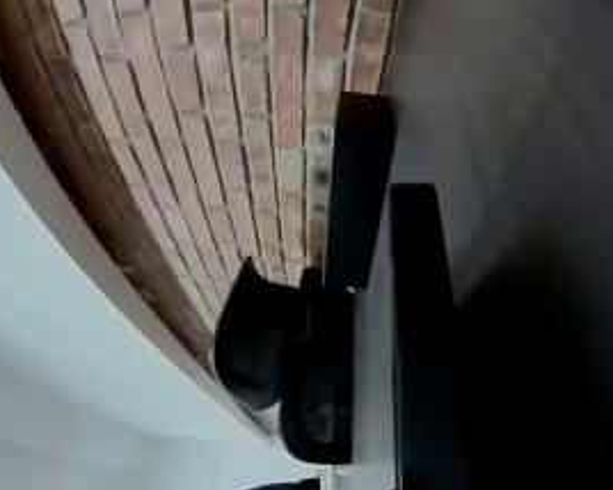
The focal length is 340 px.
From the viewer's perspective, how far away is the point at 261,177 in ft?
2.360

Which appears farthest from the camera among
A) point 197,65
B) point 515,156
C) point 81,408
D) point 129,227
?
point 81,408

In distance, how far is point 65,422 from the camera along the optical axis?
2617mm

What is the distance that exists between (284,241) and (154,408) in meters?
1.917

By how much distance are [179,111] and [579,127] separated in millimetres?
653

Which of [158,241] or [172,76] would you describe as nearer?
[172,76]

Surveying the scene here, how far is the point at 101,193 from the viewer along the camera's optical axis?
2.597 ft

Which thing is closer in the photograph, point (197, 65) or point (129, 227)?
point (197, 65)

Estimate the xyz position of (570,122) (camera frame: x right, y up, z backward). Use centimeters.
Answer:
(6.7, 3.6, -7.5)

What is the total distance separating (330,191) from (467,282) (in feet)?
0.945

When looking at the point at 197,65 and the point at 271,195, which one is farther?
the point at 271,195

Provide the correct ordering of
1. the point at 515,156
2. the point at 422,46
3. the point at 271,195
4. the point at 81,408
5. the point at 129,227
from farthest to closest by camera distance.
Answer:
1. the point at 81,408
2. the point at 129,227
3. the point at 271,195
4. the point at 422,46
5. the point at 515,156

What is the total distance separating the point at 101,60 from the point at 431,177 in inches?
23.58

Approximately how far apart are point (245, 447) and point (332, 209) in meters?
3.976

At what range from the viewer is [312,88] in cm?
55.8

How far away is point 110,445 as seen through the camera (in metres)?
3.158

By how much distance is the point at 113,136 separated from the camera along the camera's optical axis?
0.667 m

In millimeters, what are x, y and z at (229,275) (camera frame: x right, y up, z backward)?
(-224, -86, -1020)

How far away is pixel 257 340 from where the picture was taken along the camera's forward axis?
643 mm

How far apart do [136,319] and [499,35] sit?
45.74 inches

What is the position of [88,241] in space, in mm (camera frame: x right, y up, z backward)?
(-540, 24, -829)

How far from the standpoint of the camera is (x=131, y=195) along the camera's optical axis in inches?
31.34

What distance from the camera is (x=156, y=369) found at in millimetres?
1369
